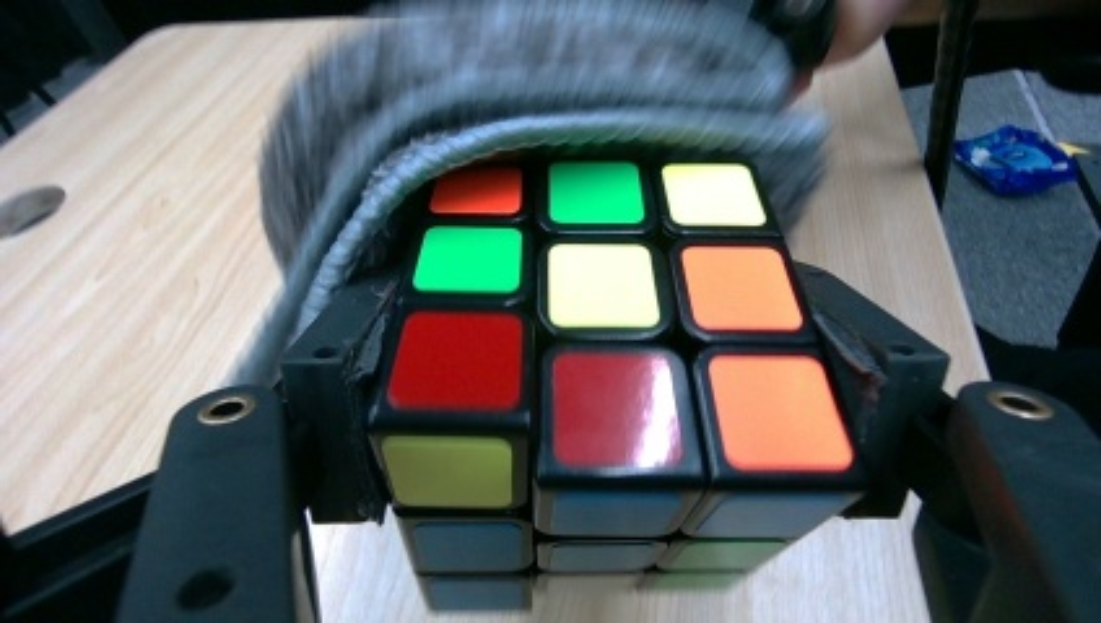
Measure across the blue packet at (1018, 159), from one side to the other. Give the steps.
Actual span ≈ 17.2 cm
Edge pixels: (974, 173), (1056, 148)
Span in the image = √((1056 − 974)² + (173 − 148)²) = 86 px
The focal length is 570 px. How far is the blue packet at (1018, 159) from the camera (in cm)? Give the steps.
Distance from the camera = focal length × actual span / span in the image = 570 × 17.2 / 86 = 114.0 cm
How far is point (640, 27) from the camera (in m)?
0.11
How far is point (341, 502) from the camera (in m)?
0.08
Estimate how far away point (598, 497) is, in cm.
7.0
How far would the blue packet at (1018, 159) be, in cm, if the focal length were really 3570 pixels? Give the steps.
Distance from the camera = focal length × actual span / span in the image = 3570 × 17.2 / 86 = 714.0 cm
